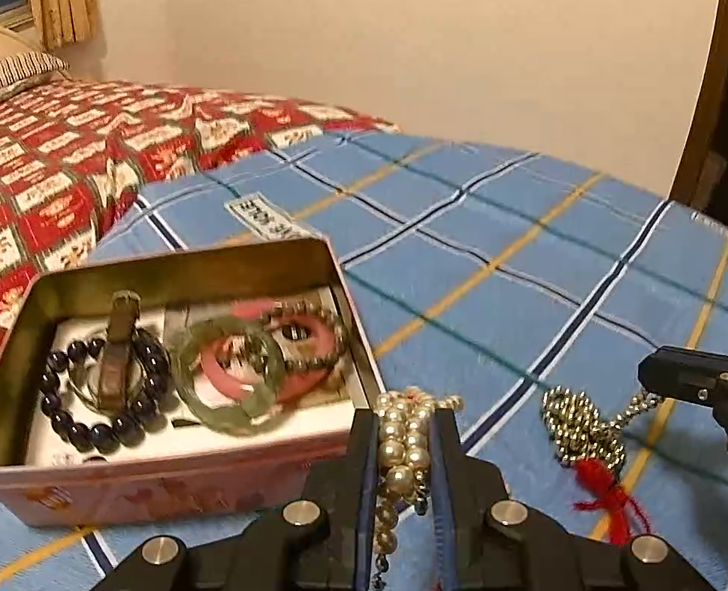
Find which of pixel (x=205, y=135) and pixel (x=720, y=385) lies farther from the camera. pixel (x=205, y=135)
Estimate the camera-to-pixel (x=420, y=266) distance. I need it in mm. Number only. 332
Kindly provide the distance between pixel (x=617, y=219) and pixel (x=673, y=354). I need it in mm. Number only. 237
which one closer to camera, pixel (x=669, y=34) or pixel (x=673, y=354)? pixel (x=673, y=354)
